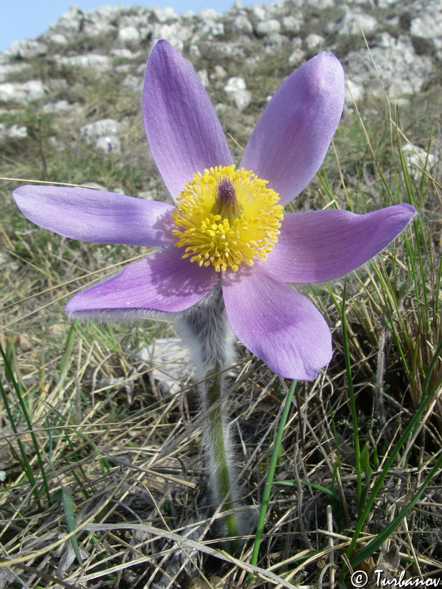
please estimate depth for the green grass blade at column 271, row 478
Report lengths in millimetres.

103 mm

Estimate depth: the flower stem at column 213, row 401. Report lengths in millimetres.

114 mm

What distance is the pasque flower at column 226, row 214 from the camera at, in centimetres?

11.4 cm

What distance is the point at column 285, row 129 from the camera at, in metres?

0.120 m

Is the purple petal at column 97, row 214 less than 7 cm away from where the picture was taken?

no

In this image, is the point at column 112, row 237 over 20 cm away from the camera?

no

